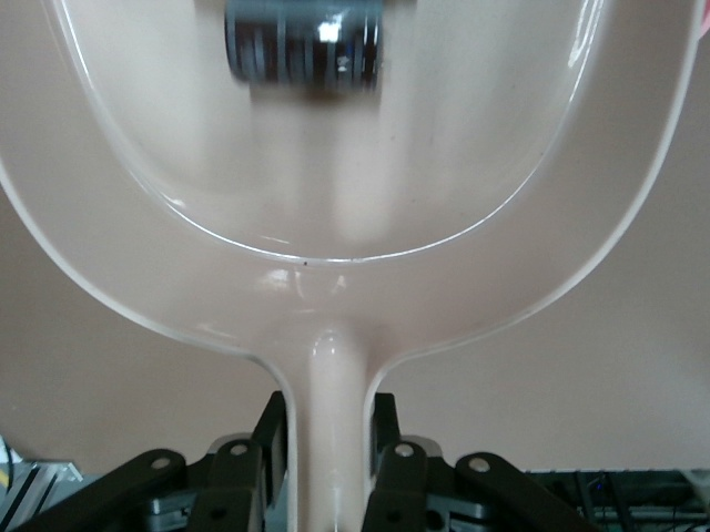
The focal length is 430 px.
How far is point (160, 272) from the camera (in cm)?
15.6
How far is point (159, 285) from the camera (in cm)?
15.2
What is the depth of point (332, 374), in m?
0.147
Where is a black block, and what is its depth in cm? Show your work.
Pixel: (305, 45)
Edges: (225, 46), (382, 46)
Size in the image = 382 - 225 = 157 px
True size ≈ 5.7 cm
Depth = focal length * true size / size in the image = 430 * 5.7 / 157 = 15.6 cm
